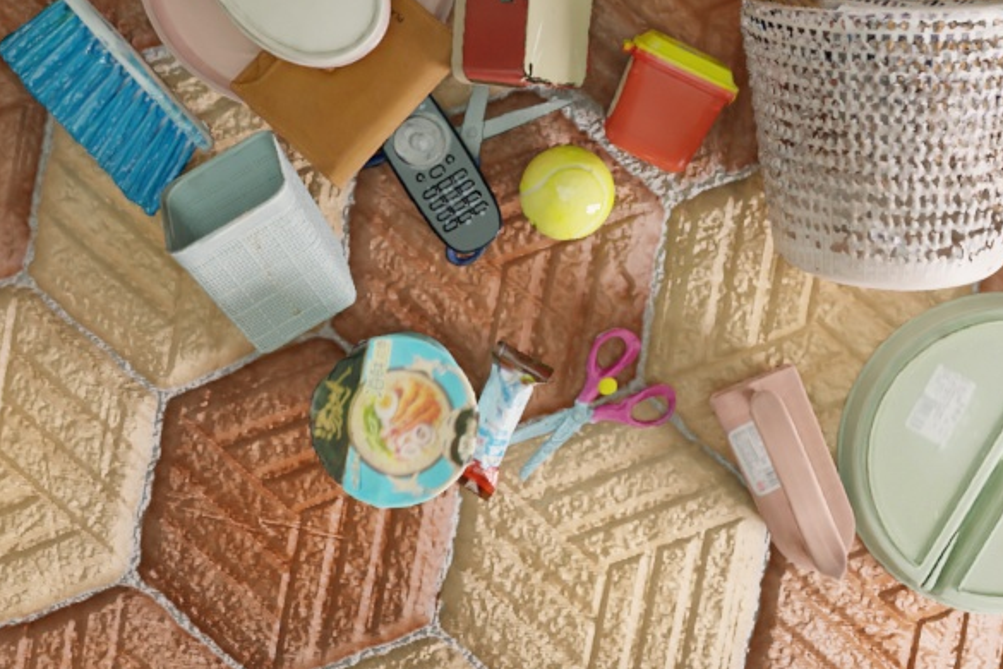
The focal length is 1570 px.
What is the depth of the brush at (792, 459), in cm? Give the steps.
Opposite edges: (752, 378), (832, 578)
Actual span across the view: about 14.8 cm
Span in the image = sqrt((832 - 752)^2 + (578 - 378)^2) = 215 px
Distance from the camera = focal length * actual span / span in the image = 1570 * 14.8 / 215 = 108.1 cm
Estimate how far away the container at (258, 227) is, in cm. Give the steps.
Opposite edges: (202, 163), (307, 330)
Actual span across the view: about 13.3 cm
Span in the image = sqrt((307 - 202)^2 + (330 - 163)^2) = 197 px
Distance from the camera = focal length * actual span / span in the image = 1570 * 13.3 / 197 = 106.0 cm
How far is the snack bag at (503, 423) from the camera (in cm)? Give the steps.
Opposite edges: (527, 355), (465, 484)
Actual span across the view: about 10.1 cm
Span in the image = sqrt((527 - 465)^2 + (484 - 355)^2) = 143 px
Distance from the camera = focal length * actual span / span in the image = 1570 * 10.1 / 143 = 110.9 cm
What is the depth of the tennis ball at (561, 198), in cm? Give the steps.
Opposite edges: (518, 192), (616, 192)
Actual span across the view: about 6.7 cm
Span in the image = 616 - 518 = 98 px
Distance from the camera = focal length * actual span / span in the image = 1570 * 6.7 / 98 = 107.3 cm
